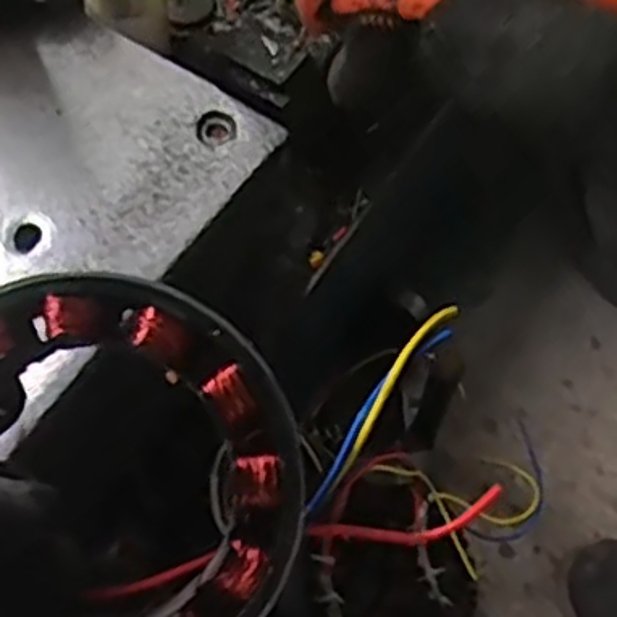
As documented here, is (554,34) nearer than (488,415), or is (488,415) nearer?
(554,34)

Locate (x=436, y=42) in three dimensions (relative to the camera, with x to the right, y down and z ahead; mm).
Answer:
(26, -52, 191)

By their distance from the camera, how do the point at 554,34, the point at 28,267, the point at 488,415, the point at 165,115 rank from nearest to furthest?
the point at 554,34 < the point at 28,267 < the point at 165,115 < the point at 488,415

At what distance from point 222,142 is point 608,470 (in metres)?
0.565

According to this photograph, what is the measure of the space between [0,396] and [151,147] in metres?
0.196

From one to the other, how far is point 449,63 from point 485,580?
27.19 inches

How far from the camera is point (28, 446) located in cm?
38.5

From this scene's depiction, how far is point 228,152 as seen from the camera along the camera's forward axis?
45.9 cm

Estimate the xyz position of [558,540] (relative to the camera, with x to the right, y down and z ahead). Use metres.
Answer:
(0.225, 0.209, 0.834)

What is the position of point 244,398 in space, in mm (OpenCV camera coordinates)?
(-17, 24, 253)

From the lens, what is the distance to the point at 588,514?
0.847 m

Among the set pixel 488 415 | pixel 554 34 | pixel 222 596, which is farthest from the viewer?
pixel 488 415

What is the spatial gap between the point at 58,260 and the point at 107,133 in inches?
2.92

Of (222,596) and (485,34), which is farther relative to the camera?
(222,596)

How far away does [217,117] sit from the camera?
47.1cm

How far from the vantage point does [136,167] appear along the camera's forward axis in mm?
453

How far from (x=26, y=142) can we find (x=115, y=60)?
6.4 cm

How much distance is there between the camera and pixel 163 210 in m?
0.442

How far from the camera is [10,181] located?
1.466ft

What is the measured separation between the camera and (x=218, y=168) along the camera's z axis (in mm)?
453

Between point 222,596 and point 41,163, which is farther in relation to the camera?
point 41,163

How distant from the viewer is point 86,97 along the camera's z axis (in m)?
0.472

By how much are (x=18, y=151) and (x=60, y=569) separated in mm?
245
